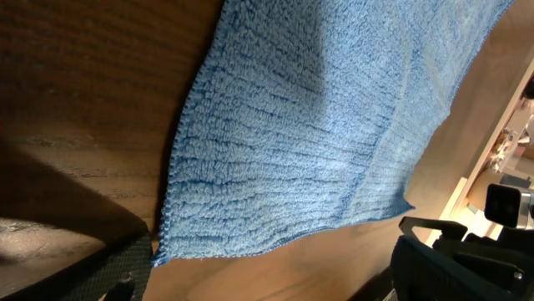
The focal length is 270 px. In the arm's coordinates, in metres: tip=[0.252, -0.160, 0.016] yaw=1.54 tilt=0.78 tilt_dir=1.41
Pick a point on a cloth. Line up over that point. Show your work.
Cloth: pixel (330, 74)
Going straight down, the gripper lands at: (226, 212)
Offset right in the image ≈ 0.066 m
Offset up in the image ≈ 0.043 m
Image right, in the arm's axes = (cos(yaw), sin(yaw)) = (cos(1.54), sin(1.54)) = (0.031, 1.000)
Image up, in the arm's axes = (-sin(yaw), cos(yaw)) = (-1.000, 0.031)
Move = offset right × image right + offset up × image up = 0.066 × (0.031, 1.000) + 0.043 × (-1.000, 0.031) = (-0.041, 0.067) m
Target = tip + move = (0.252, -0.160) + (-0.041, 0.067) = (0.211, -0.093) m
Distance to move = √((-0.041)² + 0.067²) = 0.079 m
Lined up before the move (within 0.02 m)? 0.079 ≥ 0.02, so no
